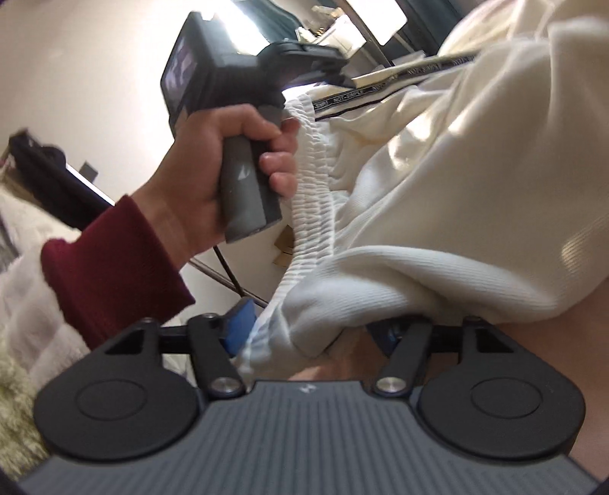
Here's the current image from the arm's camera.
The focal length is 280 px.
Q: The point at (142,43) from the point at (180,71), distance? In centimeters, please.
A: 142.9 centimeters.
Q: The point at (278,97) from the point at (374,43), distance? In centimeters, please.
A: 96.1 centimeters.
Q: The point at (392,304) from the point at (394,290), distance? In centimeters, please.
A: 0.6 centimeters.
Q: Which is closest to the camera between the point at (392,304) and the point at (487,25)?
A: The point at (392,304).
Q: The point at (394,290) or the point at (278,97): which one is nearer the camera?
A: The point at (394,290).
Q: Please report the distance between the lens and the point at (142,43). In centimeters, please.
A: 102.4 centimeters.
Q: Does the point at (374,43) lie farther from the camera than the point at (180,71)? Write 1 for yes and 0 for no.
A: 1
